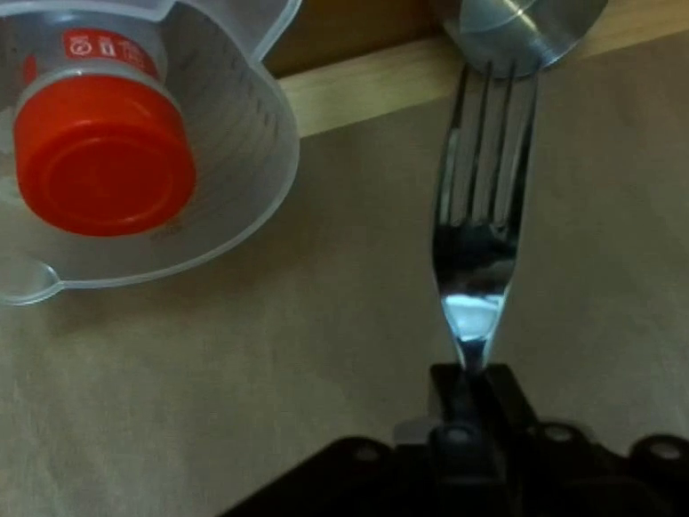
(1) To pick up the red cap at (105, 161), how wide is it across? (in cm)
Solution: Around 5.0 cm across.
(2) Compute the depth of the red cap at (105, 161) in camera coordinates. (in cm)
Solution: I'd estimate 19.8 cm.
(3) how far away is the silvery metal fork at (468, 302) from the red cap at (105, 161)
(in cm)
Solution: My estimate is 11.8 cm.
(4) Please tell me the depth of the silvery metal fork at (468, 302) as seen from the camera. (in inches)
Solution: The silvery metal fork at (468, 302) sits about 6.6 in away.
